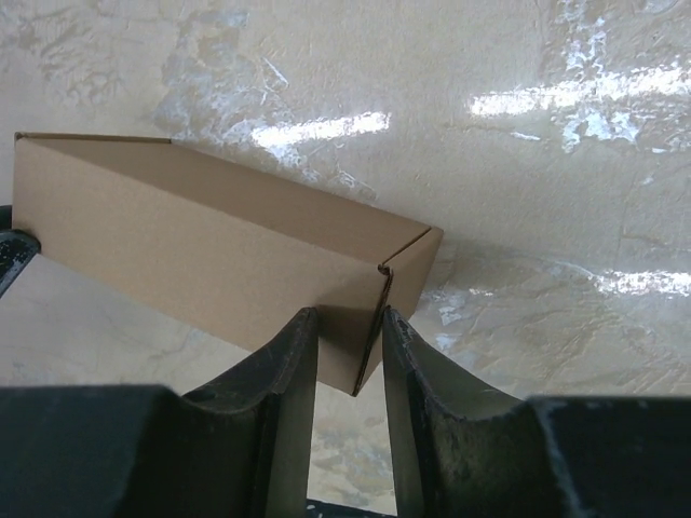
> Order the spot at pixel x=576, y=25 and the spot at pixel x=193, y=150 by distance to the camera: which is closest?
The spot at pixel x=576, y=25.
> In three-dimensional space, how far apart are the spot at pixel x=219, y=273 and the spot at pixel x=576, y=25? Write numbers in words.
Eighteen centimetres.
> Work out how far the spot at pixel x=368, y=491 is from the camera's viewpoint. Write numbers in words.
Twenty-eight centimetres.
